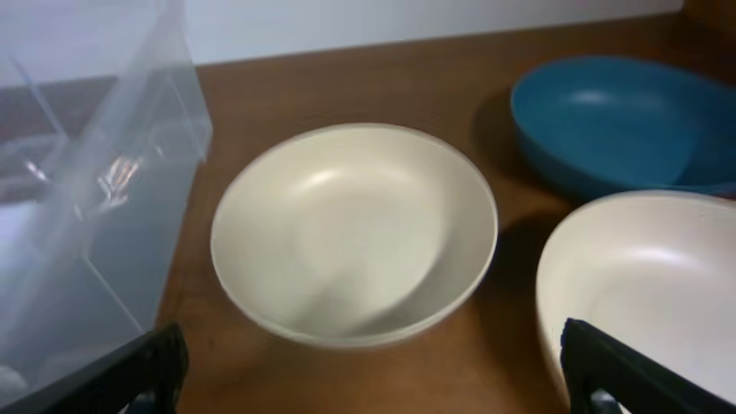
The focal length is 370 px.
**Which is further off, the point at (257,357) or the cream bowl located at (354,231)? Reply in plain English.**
Between the point at (257,357) and the cream bowl located at (354,231), the greater distance from the camera belongs to the cream bowl located at (354,231).

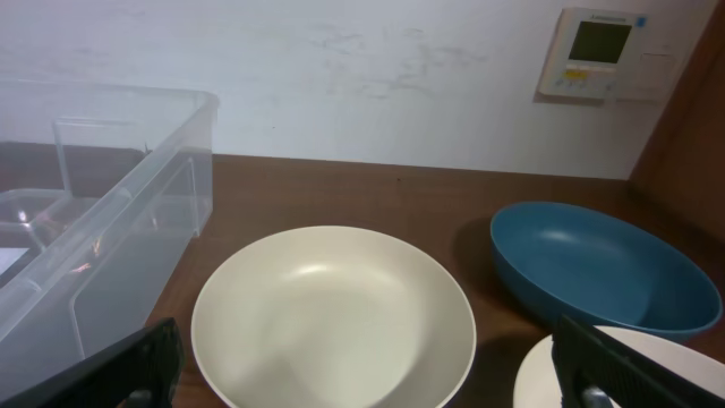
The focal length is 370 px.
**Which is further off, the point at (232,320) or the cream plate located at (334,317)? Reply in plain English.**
Between the point at (232,320) and the cream plate located at (334,317), the greater distance from the camera belongs to the cream plate located at (334,317).

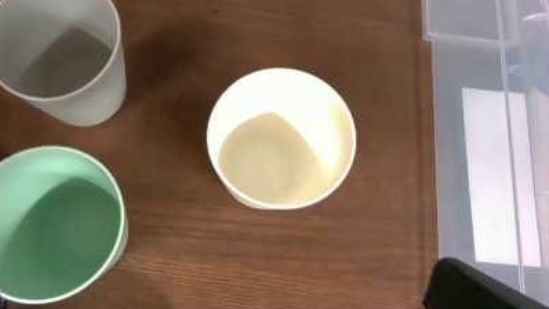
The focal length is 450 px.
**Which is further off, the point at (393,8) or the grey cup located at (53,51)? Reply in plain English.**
Between the point at (393,8) and the grey cup located at (53,51), the greater distance from the camera belongs to the point at (393,8).

